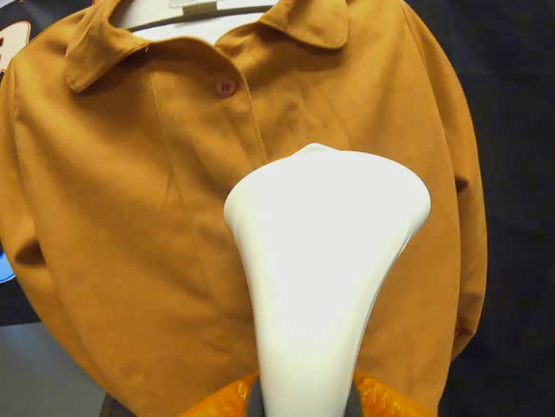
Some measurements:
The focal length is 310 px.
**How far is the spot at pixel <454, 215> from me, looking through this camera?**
It's roughly 0.243 meters from the lens.

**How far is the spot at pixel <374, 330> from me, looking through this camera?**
It's roughly 0.240 meters from the lens.

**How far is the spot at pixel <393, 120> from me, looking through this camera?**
It's roughly 0.227 meters from the lens.

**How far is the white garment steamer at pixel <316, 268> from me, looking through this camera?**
It's roughly 0.121 meters from the lens.

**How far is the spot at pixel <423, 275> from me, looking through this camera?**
It's roughly 0.245 meters from the lens.

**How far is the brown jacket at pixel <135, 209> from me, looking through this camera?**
It's roughly 0.211 meters from the lens.

